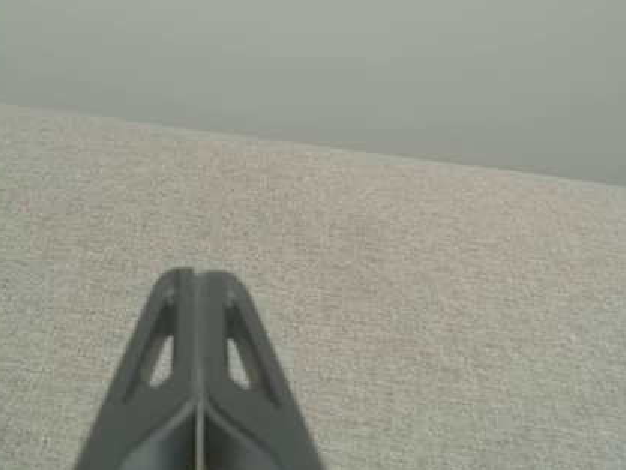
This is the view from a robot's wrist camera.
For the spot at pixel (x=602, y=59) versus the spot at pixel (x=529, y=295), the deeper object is the spot at pixel (x=602, y=59).
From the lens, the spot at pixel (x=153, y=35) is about 0.644m away.
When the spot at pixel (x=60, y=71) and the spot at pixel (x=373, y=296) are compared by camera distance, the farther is the spot at pixel (x=60, y=71).
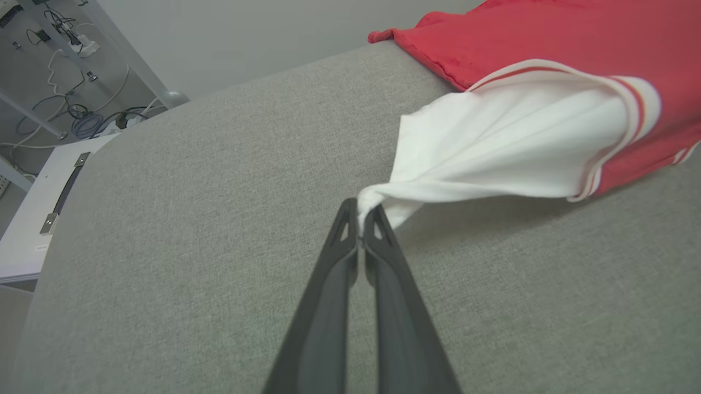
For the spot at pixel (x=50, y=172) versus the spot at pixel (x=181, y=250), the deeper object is the spot at pixel (x=50, y=172).
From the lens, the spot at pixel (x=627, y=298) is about 0.147m away.
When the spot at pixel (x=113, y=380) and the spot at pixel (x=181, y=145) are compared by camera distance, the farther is the spot at pixel (x=181, y=145).
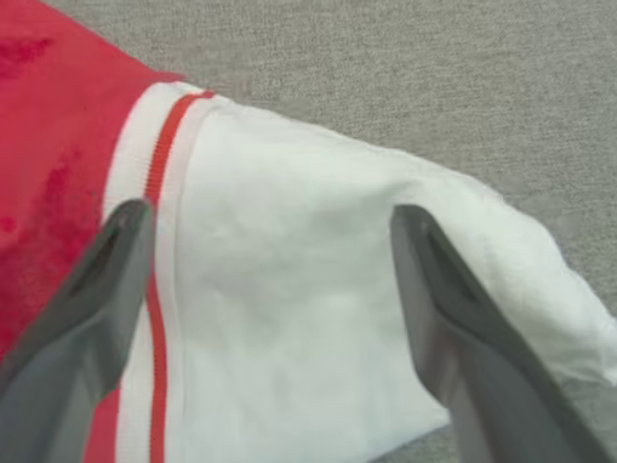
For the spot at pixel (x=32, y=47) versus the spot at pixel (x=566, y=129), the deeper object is the spot at pixel (x=566, y=129).
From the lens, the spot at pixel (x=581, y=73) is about 0.194m away.
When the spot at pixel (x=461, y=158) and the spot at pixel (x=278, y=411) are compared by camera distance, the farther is the spot at pixel (x=461, y=158).
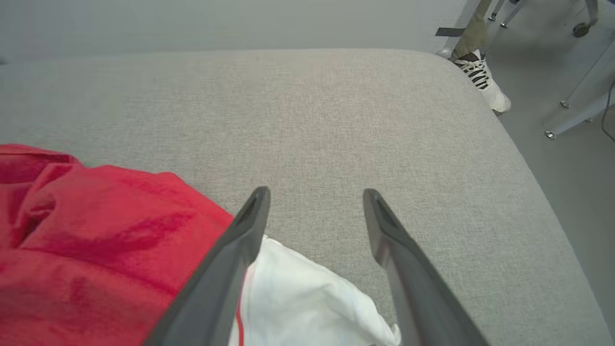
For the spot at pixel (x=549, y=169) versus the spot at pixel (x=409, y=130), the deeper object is the spot at pixel (x=549, y=169).
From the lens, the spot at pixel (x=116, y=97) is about 0.281m away.
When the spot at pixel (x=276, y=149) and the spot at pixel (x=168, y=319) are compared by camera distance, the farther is the spot at pixel (x=276, y=149).
